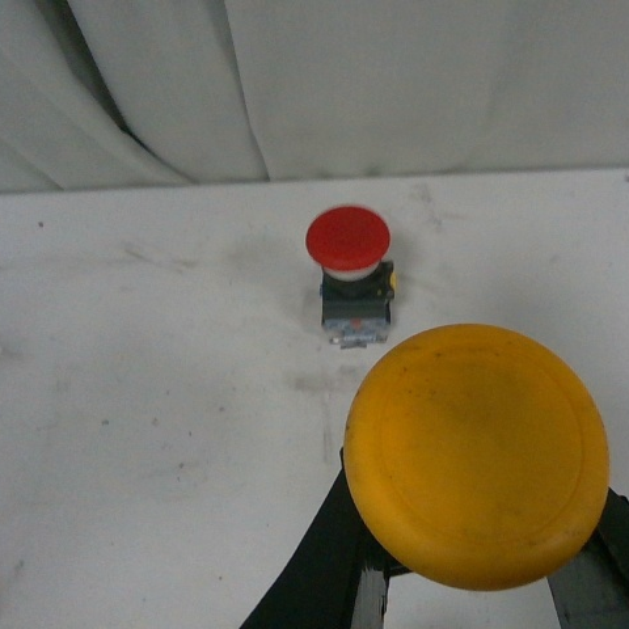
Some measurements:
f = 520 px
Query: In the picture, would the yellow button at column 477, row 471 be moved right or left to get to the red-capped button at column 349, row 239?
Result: left
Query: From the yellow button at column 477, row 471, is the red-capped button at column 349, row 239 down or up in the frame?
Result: up
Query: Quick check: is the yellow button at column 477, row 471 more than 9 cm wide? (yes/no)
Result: no
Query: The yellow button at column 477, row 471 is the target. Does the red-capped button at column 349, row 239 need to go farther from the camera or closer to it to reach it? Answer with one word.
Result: closer
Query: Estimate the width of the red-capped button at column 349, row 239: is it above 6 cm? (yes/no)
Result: no
